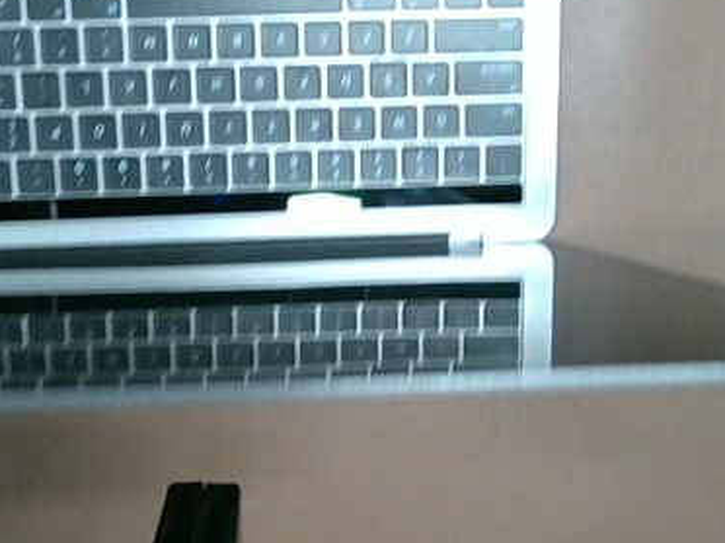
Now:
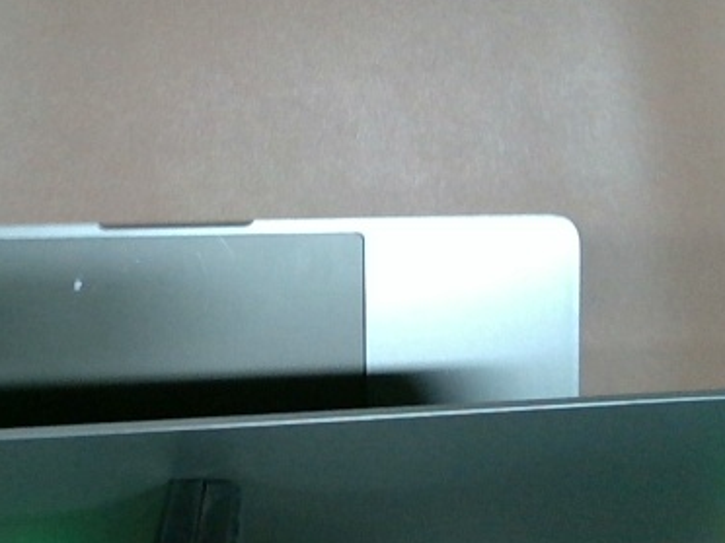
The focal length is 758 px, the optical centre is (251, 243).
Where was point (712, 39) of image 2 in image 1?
out of view
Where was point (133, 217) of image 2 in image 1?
out of view
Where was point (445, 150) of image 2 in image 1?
out of view
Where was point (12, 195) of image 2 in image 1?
out of view
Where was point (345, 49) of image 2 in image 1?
out of view
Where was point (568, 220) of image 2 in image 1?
out of view
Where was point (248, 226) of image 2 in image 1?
out of view
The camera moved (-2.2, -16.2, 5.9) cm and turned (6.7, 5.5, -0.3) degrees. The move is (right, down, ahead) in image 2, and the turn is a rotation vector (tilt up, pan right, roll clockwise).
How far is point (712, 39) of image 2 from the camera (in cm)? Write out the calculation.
In image 1: out of view, so can't triangulate
Estimated depth ≈ 29.6 cm
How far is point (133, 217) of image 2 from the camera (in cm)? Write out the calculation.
In image 1: out of view, so can't triangulate
Estimated depth ≈ 26.9 cm
